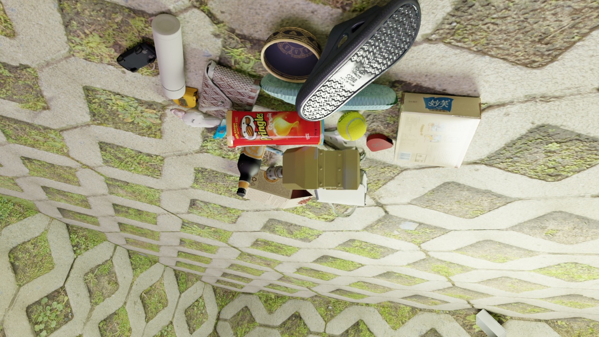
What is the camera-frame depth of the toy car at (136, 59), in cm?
91.3
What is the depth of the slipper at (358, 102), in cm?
85.4
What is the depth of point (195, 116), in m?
1.056
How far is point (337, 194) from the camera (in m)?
1.234
